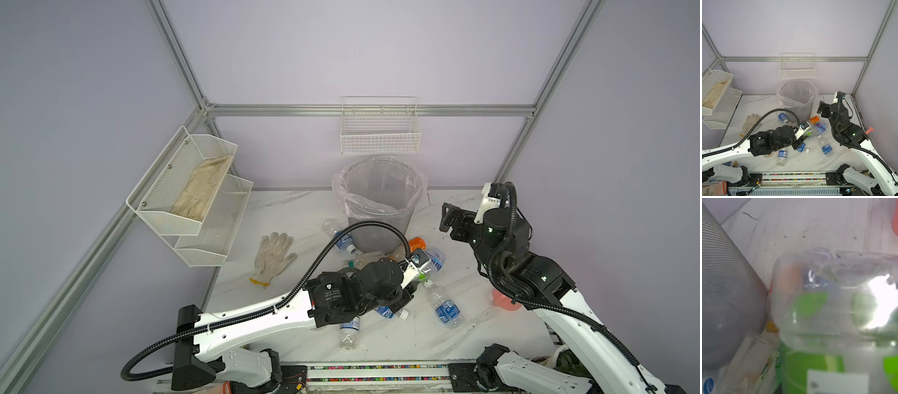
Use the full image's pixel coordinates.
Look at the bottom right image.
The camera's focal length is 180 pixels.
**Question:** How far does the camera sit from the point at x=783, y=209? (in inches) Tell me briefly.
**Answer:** Somewhere near 23.3 inches.

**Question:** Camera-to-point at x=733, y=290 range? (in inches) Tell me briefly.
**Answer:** Approximately 13.2 inches.

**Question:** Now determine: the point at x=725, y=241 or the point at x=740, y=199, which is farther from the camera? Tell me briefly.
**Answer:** Farther: the point at x=740, y=199

